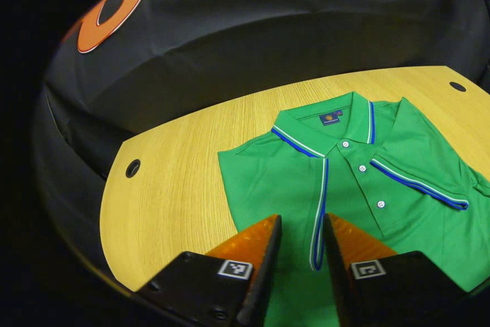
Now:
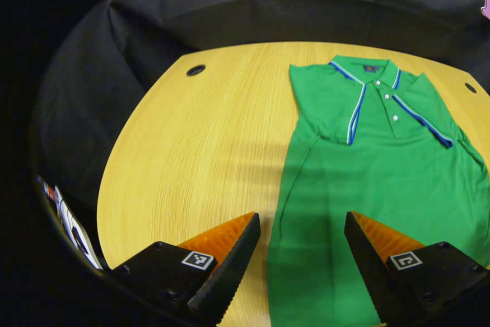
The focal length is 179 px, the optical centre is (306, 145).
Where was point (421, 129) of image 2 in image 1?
[422, 201]
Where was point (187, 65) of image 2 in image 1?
[125, 162]
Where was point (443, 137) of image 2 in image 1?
[454, 200]
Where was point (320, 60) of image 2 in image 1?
[261, 127]
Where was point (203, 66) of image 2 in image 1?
[138, 161]
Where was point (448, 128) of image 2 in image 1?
[457, 178]
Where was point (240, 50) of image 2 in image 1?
[171, 128]
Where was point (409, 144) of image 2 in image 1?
[409, 241]
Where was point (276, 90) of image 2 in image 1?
[209, 196]
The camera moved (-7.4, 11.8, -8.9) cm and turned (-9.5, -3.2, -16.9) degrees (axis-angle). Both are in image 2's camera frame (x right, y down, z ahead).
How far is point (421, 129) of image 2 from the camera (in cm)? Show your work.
Match in image 1: (422, 201)
Lens distortion: too large to triangulate
Estimated depth ≈ 25.6 cm
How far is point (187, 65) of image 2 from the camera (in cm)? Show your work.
Match in image 1: (125, 162)
Lens distortion: too large to triangulate
Estimated depth ≈ 37.7 cm
